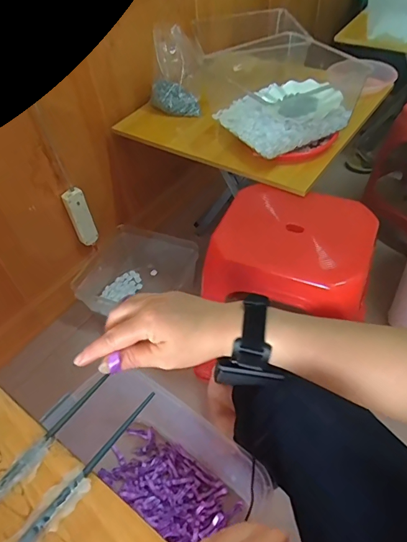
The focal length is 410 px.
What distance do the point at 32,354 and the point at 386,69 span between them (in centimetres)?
137.6

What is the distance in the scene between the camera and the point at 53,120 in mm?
1031

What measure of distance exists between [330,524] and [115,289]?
3.334ft

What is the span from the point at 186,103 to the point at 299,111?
0.333 m

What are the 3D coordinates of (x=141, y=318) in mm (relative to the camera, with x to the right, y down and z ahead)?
(-58, 44, 382)

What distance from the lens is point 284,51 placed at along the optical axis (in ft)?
3.678

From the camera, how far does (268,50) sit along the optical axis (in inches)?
44.17

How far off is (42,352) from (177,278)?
49.7 cm

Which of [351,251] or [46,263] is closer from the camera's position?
[351,251]

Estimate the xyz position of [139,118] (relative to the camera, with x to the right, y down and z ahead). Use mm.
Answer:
(-186, -442, 1181)

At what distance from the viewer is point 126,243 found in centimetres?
143.4

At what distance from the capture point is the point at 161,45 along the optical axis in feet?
3.606

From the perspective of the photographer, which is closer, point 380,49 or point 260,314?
point 260,314

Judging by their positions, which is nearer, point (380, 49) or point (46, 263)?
point (46, 263)

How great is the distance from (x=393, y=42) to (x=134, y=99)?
0.956 metres

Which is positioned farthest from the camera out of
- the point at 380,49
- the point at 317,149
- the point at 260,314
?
the point at 380,49

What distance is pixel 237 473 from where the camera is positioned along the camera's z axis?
0.978 metres

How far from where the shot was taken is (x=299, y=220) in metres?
0.904

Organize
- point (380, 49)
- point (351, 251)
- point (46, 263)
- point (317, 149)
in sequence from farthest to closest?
point (380, 49) > point (46, 263) > point (317, 149) > point (351, 251)

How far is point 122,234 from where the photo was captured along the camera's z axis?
4.605 feet

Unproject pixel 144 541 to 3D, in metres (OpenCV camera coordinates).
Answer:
(-0.044, 0.201, 0.302)

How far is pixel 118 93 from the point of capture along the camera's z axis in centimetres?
116.1

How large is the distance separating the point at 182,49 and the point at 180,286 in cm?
70.1
